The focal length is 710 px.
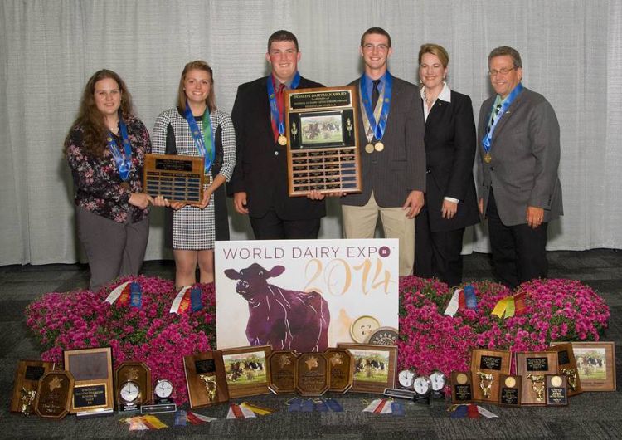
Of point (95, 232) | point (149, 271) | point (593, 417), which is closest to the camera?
point (593, 417)

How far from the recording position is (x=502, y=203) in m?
4.04

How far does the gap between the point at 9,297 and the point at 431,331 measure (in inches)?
139

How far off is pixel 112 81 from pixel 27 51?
113 inches

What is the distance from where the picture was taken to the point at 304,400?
310cm

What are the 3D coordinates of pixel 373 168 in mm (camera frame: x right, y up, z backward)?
(343, 280, -3918)

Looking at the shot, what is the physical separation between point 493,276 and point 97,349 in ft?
11.5

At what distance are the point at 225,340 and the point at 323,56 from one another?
3604 mm

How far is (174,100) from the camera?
20.5ft

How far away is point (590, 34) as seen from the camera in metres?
6.30

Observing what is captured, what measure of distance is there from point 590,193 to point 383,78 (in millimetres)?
3406

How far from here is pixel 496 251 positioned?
425cm

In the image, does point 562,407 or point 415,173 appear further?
point 415,173

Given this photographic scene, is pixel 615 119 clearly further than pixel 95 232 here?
Yes

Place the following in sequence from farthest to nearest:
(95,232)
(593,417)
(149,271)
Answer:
(149,271)
(95,232)
(593,417)

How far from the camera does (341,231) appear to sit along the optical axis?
6.34 m

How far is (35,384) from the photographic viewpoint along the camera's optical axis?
10.0ft

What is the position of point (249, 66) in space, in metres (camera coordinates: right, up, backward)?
(-0.54, 1.34, -6.21)

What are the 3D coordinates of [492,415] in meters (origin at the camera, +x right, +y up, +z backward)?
(0.74, -0.80, -2.91)

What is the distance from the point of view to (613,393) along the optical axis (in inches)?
123

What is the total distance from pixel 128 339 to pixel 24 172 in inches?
147

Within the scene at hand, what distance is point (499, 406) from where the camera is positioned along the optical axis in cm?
300
